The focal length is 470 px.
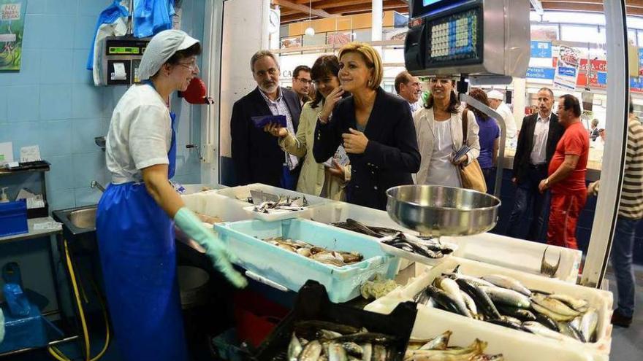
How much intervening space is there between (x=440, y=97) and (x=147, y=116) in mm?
2395

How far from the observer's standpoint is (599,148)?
20.8ft

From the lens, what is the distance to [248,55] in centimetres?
486

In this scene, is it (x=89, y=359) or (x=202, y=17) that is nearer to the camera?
(x=89, y=359)

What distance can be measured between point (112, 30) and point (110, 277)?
231 centimetres

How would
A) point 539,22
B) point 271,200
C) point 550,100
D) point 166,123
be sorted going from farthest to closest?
point 539,22
point 550,100
point 271,200
point 166,123

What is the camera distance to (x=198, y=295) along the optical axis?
315 cm

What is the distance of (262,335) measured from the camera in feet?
8.73

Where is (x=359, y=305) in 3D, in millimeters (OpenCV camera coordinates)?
(151, 495, 1863)

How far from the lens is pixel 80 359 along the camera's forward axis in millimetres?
3355

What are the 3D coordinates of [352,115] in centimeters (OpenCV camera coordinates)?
(19, -40, 289)

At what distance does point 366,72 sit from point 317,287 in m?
1.57

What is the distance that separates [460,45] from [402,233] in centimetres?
84

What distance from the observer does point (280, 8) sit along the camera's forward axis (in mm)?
11336

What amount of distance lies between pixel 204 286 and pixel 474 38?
2.34 meters

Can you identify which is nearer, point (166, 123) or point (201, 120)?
point (166, 123)

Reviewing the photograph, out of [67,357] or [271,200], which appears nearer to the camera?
[271,200]

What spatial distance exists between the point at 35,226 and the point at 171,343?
1.62m

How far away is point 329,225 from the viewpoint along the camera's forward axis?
246cm

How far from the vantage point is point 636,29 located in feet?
20.4

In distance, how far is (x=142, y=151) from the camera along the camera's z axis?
7.22ft

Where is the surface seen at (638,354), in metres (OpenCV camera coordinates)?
(2.39, 1.31, 3.56)

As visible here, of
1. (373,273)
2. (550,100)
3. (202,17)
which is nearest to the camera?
(373,273)
